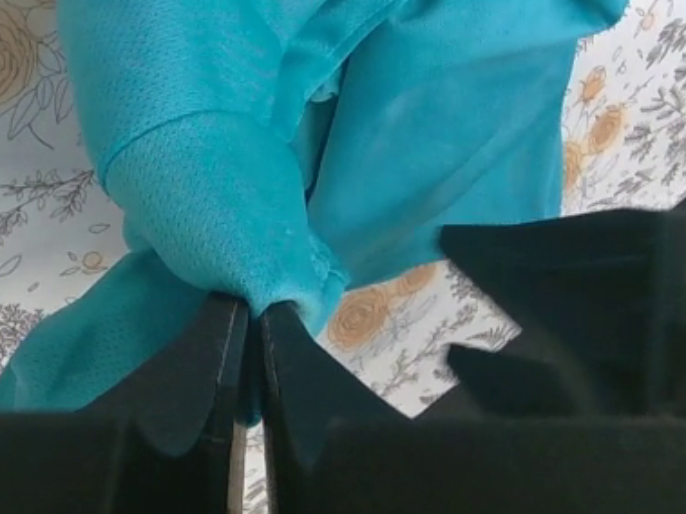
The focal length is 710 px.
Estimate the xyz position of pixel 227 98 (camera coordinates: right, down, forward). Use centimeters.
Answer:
(-2.5, -3.4, 15.0)

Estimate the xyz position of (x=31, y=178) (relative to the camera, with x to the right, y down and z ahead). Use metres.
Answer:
(-0.111, -0.028, 0.241)

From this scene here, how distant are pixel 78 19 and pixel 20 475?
0.14m

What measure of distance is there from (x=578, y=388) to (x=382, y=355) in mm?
204

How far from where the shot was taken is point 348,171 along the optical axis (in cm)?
27.4

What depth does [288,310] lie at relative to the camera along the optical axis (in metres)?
0.12

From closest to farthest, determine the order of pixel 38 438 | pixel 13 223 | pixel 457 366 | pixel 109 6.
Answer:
pixel 38 438 → pixel 109 6 → pixel 13 223 → pixel 457 366

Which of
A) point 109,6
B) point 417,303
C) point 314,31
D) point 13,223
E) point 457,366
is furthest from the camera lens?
point 417,303

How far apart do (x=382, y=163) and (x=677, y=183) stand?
0.32m

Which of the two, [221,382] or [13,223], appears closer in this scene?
[221,382]

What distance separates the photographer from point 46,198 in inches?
9.75

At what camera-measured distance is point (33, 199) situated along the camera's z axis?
0.804 ft

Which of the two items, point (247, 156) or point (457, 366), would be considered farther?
point (457, 366)

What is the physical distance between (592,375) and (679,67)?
306 millimetres

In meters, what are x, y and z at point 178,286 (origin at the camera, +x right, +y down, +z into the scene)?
(-0.034, 0.006, 0.143)

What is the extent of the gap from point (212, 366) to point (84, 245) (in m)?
0.19

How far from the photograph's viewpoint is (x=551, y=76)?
0.31m

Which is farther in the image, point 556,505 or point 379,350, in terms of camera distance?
point 379,350

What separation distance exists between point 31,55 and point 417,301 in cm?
25.5

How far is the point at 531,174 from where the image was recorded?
0.35 m

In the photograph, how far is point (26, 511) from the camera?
0.03 meters

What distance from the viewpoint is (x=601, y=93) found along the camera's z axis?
0.42 metres

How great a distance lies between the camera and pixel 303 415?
78mm
